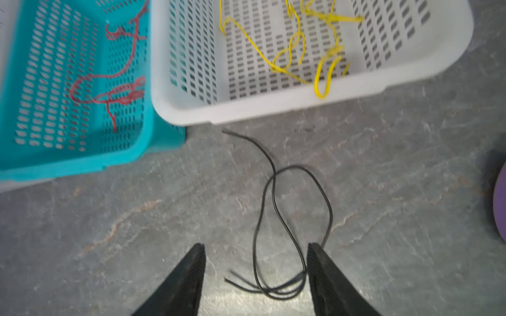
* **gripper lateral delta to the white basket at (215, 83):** 57 millimeters left.
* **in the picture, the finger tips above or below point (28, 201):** Below.
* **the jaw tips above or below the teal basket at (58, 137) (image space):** Below.
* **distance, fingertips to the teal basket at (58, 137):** 388 millimeters.
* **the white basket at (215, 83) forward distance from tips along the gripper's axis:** 215 millimeters.
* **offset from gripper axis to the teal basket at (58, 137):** 323 millimeters left, 24 millimeters down.
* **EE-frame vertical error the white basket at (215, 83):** 54 millimeters up.
